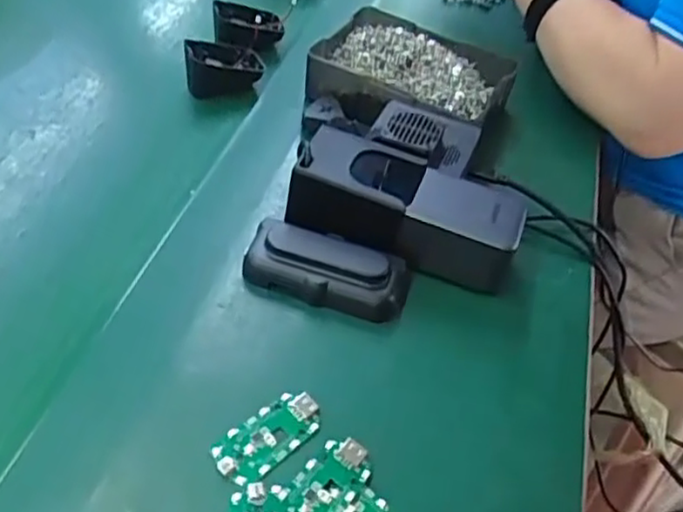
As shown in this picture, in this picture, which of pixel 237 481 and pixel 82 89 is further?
pixel 82 89

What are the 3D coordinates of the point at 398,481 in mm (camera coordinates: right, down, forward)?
(31, 122, 368)

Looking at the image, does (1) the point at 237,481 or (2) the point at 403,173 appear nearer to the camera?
(1) the point at 237,481

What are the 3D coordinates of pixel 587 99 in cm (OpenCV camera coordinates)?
(22.3, -14.2, 62.4)

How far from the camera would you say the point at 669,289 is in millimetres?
712

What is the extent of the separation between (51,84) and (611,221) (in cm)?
56.5

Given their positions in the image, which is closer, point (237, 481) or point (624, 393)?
point (237, 481)

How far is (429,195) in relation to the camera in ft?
1.499

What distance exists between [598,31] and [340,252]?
347 millimetres

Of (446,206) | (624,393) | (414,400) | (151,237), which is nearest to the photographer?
(414,400)

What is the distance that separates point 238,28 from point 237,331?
13.69 inches

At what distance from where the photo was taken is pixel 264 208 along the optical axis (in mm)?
509

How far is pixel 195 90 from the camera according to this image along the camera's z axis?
61.5 centimetres

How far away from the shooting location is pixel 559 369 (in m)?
0.415

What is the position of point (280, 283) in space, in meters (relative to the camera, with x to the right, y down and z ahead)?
(-0.041, 0.018, 0.450)

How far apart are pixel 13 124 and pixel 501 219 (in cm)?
41.3

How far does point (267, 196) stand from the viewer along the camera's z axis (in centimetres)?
51.6

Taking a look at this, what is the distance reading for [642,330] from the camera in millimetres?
766

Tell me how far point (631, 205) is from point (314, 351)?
425 mm

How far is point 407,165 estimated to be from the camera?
47.7cm

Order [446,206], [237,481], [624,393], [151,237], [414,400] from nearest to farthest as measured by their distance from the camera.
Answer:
[237,481] < [414,400] < [446,206] < [151,237] < [624,393]

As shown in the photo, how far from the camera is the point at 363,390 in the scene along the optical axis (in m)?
0.407

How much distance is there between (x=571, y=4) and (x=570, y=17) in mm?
11
